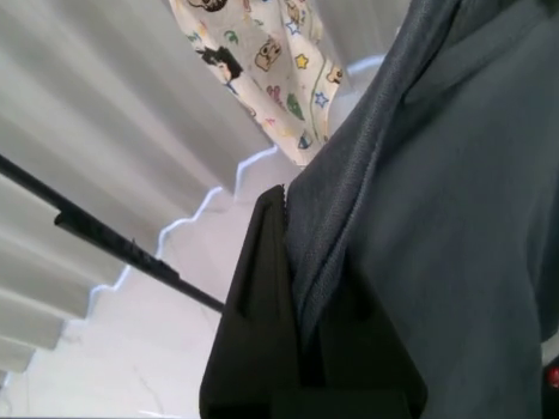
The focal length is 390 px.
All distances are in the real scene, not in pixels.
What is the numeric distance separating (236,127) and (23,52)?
2.217 ft

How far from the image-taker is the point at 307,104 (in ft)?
1.995

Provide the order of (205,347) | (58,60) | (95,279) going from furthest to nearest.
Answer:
(95,279) → (205,347) → (58,60)

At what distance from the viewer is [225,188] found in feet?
4.795

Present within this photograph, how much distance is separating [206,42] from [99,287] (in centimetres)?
132.2

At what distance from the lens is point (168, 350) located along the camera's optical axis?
1218mm

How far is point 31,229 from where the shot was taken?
1.170 metres

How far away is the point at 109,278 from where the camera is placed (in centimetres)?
143.9

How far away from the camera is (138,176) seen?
128.0cm

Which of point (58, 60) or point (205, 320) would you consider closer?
point (58, 60)

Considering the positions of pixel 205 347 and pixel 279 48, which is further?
pixel 205 347

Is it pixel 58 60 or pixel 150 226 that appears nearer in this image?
pixel 58 60

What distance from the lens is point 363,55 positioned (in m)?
1.472

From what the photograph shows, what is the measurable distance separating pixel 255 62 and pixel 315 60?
0.616ft

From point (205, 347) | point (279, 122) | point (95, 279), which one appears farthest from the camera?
point (95, 279)

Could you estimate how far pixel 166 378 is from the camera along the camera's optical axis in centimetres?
116.8

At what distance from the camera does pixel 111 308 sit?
4.570 feet

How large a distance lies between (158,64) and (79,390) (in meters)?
1.109

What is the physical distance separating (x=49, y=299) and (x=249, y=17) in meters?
1.288

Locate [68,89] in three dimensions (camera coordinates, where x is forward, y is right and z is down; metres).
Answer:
(1.019, -0.576, -0.330)

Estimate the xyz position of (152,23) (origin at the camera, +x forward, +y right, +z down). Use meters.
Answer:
(1.034, -0.347, -0.509)

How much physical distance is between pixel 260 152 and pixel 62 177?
27.29 inches

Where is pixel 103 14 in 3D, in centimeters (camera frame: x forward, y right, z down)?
(96.7, -45.4, -50.3)
